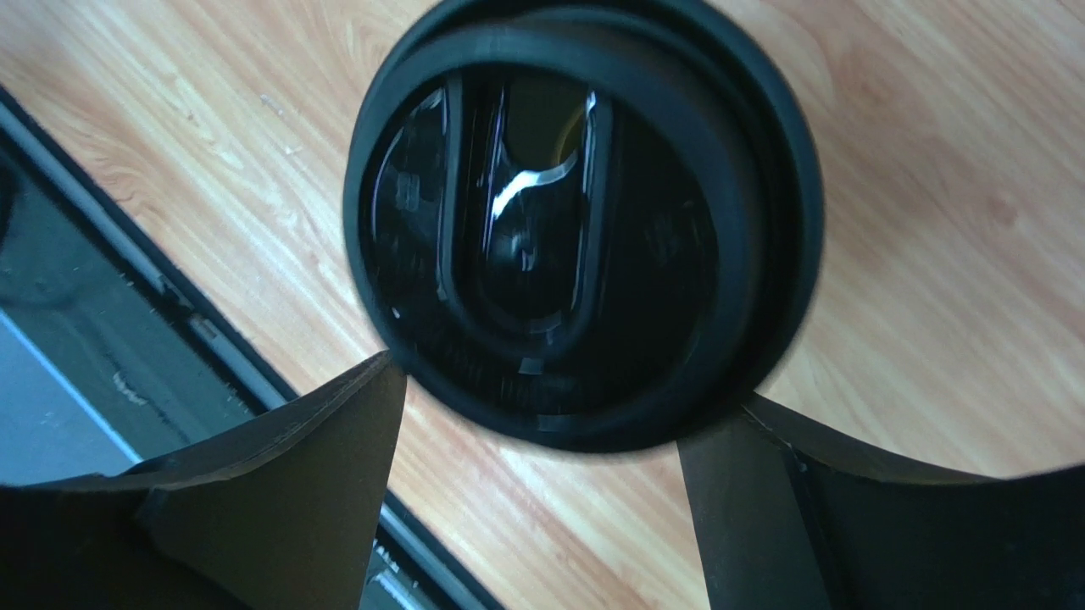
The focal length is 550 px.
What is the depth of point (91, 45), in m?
0.260
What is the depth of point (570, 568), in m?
0.248
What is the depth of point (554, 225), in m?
0.088
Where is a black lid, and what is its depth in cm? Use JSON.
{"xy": [570, 214], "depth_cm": 8.6}
